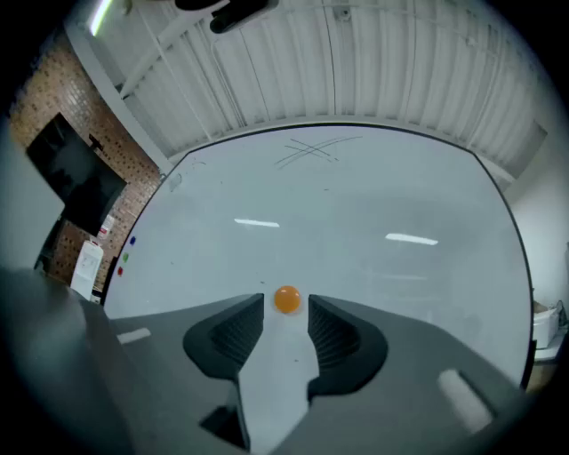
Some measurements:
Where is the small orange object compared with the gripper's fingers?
It is between the tips of the two black fingers.
What's the z-distance of point 193,123 from the camera in inches? Say it as you would aloud.
Sixty-one inches.
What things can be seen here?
A black two-fingered gripper, a small orange ball, a large white board with a dark edge, a brick wall and a dark screen are in view.
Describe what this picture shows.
A wide-angle view from a gripper shows its two black fingers around a small orange ball, with a big shiny white board in front and a pale ribbed ceiling and brick wall beyond.
what is the distance from camera to point 196,168 minus the distance to the magnet at 286,299
Measure in inches. Say it as you would aloud.
Ten inches.
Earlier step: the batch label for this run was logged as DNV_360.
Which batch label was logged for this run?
The batch label logged was DNV_360.
